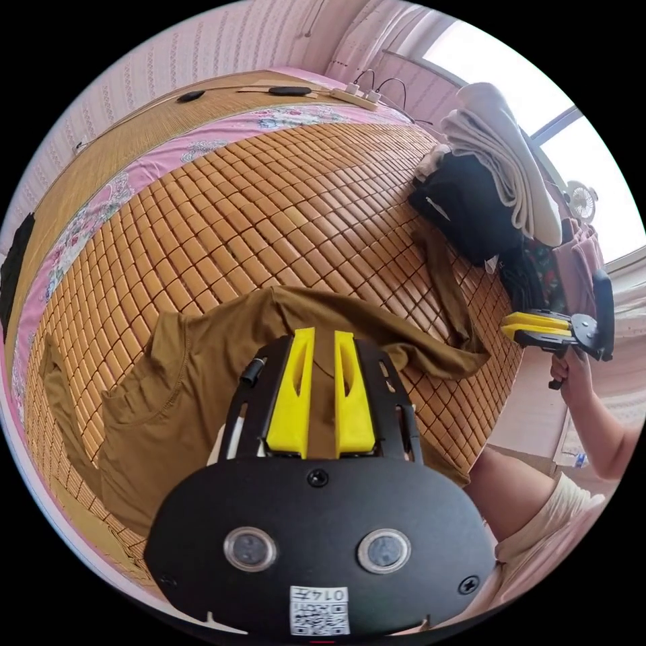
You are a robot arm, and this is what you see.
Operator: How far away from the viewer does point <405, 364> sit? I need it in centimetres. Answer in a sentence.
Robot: Looking through the camera, point <405, 364> is about 30.8 cm away.
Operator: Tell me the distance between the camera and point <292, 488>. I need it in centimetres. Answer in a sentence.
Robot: The image puts point <292, 488> at a depth of 4.2 cm.
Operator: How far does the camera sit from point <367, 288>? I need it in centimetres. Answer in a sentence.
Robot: The image puts point <367, 288> at a depth of 32.6 cm.
